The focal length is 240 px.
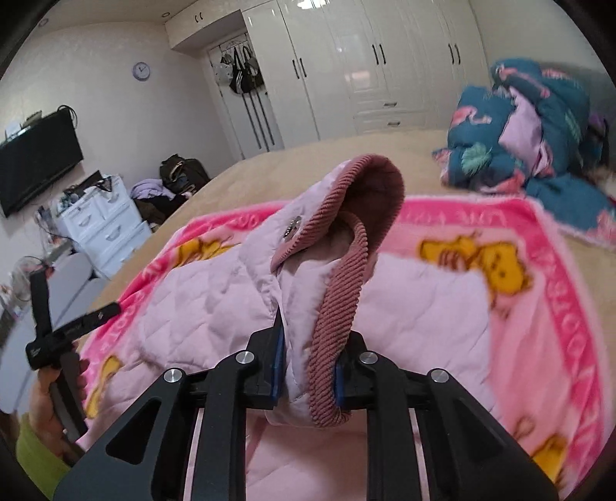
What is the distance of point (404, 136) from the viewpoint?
117.7 cm

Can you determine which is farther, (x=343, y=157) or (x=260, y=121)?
(x=260, y=121)

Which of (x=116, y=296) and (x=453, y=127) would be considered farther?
(x=453, y=127)

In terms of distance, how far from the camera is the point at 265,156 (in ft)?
4.858

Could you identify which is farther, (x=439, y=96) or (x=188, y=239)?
(x=439, y=96)

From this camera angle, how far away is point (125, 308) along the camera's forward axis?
0.469 meters

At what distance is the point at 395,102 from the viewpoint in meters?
1.889

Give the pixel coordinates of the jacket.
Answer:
(216, 308)

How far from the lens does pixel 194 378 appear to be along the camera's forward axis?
67 mm

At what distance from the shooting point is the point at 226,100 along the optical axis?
267.3 centimetres

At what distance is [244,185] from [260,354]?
1.064 metres

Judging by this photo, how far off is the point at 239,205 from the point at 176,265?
0.356m

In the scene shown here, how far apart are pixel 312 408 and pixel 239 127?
354.0 cm

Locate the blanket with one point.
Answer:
(539,270)

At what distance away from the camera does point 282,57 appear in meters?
1.772

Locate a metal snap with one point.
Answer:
(293, 227)

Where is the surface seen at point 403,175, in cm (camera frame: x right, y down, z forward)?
(33.2, -26.7, 73.1)

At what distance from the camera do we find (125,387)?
0.846ft

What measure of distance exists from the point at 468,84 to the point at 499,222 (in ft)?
7.671

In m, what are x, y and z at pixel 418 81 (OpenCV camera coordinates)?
(1.108, -1.691, 1.673)
